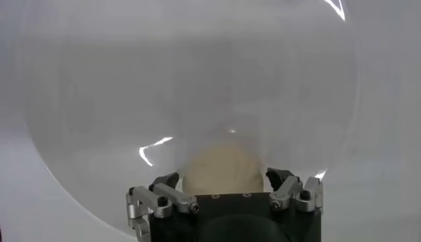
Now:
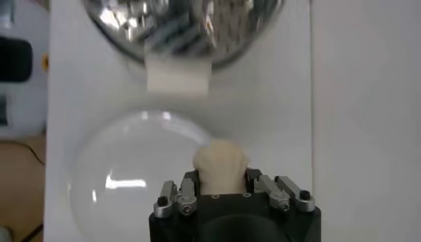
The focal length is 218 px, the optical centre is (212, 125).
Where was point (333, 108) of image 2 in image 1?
out of view
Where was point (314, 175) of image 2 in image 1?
out of view
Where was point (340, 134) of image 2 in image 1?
out of view
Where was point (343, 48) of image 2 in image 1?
out of view
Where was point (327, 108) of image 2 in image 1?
out of view
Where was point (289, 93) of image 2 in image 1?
out of view
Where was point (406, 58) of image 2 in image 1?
out of view
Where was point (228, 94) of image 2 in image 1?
out of view
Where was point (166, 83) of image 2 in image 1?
out of view
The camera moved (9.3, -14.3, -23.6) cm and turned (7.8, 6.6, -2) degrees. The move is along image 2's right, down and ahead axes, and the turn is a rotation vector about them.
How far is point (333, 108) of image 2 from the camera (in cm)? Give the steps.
Same point in image 1: out of view, so can't triangulate
Estimated depth ≈ 57.7 cm
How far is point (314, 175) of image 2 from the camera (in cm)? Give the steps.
Same point in image 1: out of view, so can't triangulate
Estimated depth ≈ 55.3 cm
